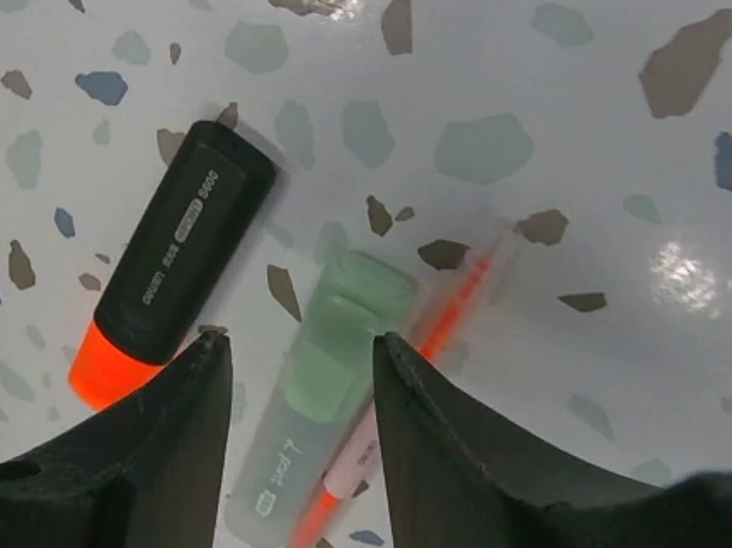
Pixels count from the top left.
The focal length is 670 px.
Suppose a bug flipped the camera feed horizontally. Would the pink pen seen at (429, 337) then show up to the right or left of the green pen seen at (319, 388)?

Left.

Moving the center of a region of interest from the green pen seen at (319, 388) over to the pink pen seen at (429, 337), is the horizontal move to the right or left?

Right.

